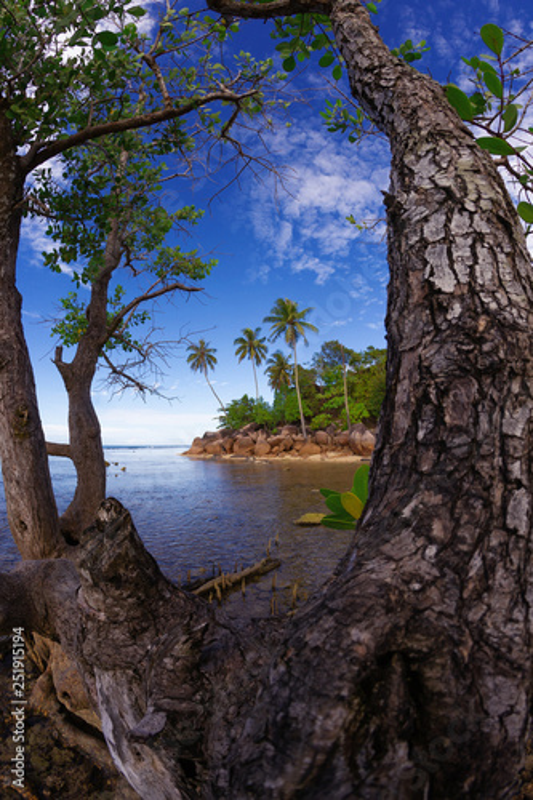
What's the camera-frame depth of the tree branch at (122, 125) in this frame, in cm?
Approx. 382.8 centimeters.

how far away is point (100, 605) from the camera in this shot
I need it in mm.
Approx. 2779 millimeters.

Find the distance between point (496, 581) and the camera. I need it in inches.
Approx. 99.6 inches.

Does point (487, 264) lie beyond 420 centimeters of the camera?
Nope.

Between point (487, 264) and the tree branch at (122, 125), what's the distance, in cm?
Approx. 301.3 centimeters.

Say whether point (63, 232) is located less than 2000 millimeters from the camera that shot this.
Nope.

